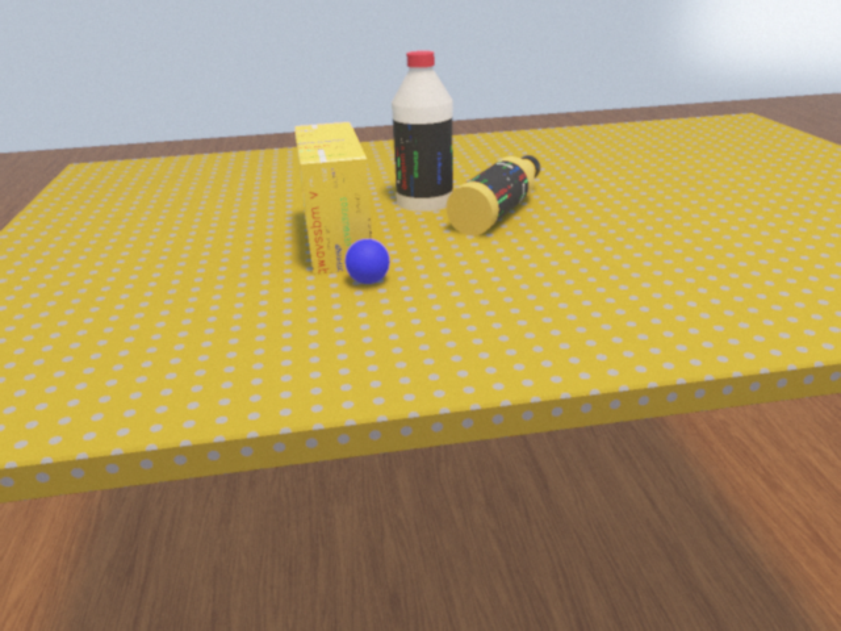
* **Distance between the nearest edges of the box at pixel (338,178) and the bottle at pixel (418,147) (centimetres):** 5.6
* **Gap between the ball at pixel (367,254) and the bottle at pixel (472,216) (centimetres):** 11.7
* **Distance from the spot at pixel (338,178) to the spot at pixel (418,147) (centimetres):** 17.1
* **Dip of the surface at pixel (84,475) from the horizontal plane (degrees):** 90
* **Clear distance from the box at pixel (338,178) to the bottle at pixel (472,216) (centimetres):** 8.6
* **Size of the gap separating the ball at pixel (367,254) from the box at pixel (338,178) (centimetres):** 0.8
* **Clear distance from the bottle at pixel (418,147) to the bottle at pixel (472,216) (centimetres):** 3.3
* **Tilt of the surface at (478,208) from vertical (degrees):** 0
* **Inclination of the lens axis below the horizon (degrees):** 28
